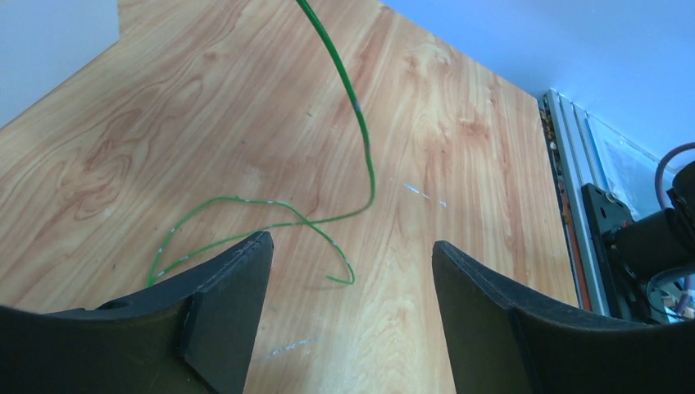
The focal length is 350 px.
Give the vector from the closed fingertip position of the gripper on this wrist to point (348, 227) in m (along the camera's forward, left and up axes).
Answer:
(0.098, 0.003, 0.000)

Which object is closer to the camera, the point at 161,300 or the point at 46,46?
the point at 161,300

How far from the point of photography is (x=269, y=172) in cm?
24.2

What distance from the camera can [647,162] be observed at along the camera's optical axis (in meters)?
0.58

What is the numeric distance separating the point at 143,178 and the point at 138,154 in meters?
0.02

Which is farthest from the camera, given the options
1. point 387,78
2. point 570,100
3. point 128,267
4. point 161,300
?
point 570,100

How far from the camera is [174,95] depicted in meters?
0.24

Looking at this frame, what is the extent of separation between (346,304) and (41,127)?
0.650 ft

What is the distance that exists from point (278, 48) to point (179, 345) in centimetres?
30.0

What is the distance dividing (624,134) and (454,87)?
0.40m

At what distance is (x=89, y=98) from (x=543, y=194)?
1.344 feet

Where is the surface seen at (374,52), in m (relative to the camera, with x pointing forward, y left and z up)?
(0.389, -0.023, 0.163)

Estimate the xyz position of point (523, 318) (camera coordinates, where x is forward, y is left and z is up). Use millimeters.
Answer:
(71, -35, -24)

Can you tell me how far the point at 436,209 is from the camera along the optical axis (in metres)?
0.30

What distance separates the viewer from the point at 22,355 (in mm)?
42

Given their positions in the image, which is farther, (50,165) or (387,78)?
(387,78)

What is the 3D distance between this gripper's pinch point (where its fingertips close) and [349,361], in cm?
8.6

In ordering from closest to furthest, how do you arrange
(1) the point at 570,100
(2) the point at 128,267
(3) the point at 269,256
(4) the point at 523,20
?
(3) the point at 269,256 → (2) the point at 128,267 → (4) the point at 523,20 → (1) the point at 570,100

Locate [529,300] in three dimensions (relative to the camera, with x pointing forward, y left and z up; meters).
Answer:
(0.085, -0.042, -0.024)

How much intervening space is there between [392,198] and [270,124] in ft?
0.36

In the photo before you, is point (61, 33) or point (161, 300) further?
point (61, 33)

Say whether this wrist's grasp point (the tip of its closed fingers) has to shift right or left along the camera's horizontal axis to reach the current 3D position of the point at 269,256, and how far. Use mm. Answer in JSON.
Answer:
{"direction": "left", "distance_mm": 35}

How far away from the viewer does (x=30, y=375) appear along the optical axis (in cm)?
4.4

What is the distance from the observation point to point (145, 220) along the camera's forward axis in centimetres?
19.1

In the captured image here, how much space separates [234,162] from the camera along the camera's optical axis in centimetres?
23.5

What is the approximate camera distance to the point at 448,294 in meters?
0.12

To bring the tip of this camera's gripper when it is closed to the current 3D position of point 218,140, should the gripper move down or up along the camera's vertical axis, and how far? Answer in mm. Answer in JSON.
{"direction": "up", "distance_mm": 59}
